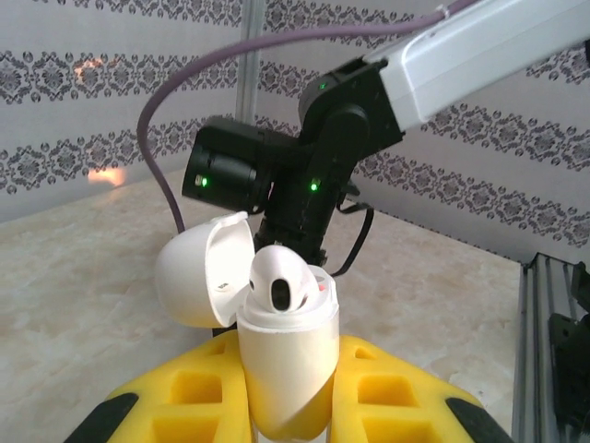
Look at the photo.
**Question:** Which is closer: the charging case located at (287, 365), the spot at pixel (266, 221)?
**Answer:** charging case located at (287, 365)

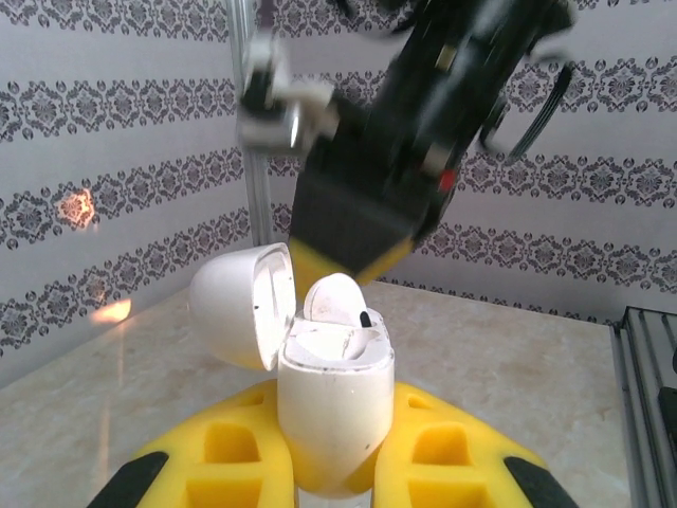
**Question:** Which is closer: the charging case located at (333, 413), the spot at pixel (30, 129)?
**Answer:** charging case located at (333, 413)

